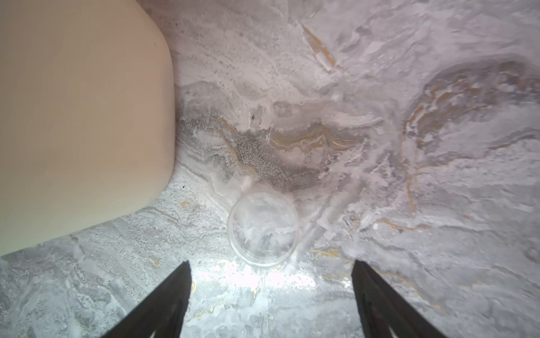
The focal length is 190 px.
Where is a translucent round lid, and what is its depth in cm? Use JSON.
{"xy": [264, 228], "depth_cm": 18.2}
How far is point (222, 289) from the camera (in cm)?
18.6
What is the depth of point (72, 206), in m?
0.105
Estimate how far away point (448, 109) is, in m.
0.167
